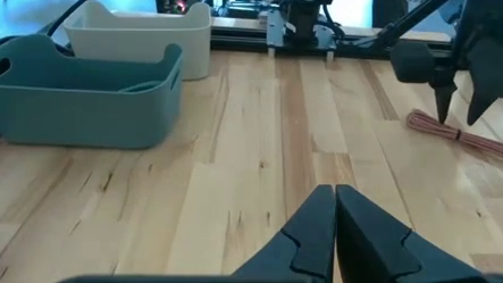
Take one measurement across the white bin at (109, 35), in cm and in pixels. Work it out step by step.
Actual size ≈ 18.0 cm
Opposite edges: (69, 39), (209, 41)
Size in pixels = √((209 - 69)² + (41 - 39)²) = 140 px
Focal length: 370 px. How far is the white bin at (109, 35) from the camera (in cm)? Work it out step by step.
Distance from the camera = focal length · actual size / size in pixels = 370 · 18.0 / 140 = 47.6 cm
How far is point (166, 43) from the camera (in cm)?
49.3
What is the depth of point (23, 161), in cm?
38.6
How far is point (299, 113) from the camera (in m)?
0.518
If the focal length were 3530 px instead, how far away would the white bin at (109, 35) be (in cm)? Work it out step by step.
Distance from the camera = focal length · actual size / size in pixels = 3530 · 18.0 / 140 = 453.9 cm
